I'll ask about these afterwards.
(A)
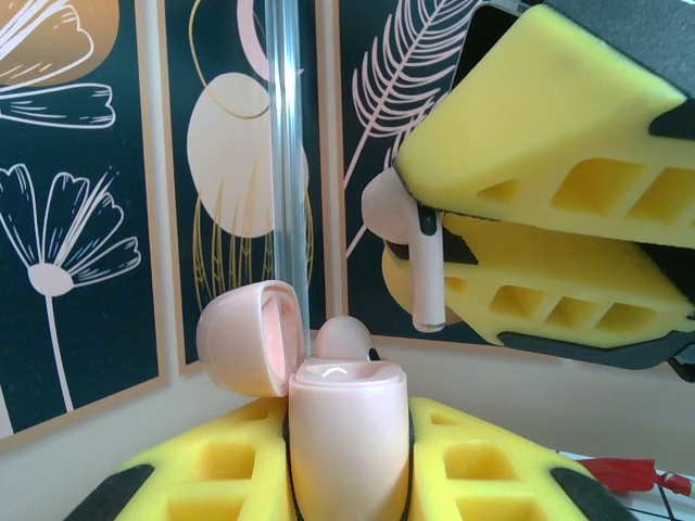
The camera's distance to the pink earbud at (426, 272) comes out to 3.1 inches.
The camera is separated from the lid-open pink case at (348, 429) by 2.6 inches.
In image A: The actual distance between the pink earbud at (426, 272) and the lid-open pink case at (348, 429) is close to 1.2 inches.
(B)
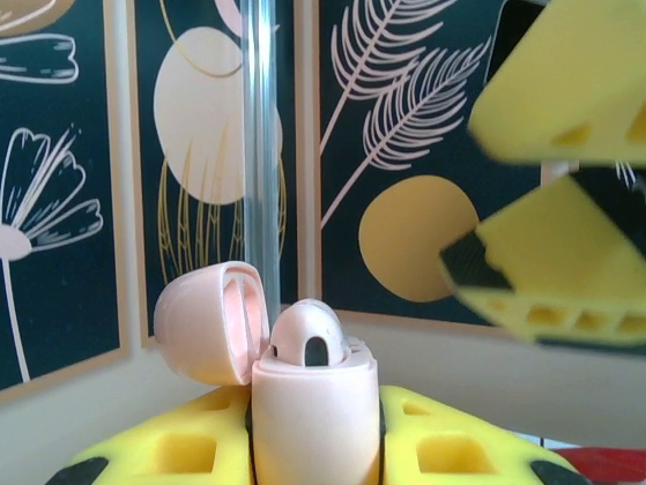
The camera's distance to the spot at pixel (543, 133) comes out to 3.2 inches.
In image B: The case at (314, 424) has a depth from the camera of 2.7 inches.
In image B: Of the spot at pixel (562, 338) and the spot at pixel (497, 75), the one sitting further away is the spot at pixel (562, 338).
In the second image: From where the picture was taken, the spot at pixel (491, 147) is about 3.5 inches away.
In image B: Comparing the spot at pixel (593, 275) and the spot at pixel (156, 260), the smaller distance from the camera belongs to the spot at pixel (593, 275).
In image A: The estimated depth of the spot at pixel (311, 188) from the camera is 29.0 inches.
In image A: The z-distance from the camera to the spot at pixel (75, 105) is 16.9 inches.
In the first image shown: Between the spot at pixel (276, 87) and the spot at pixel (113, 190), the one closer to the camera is the spot at pixel (113, 190).
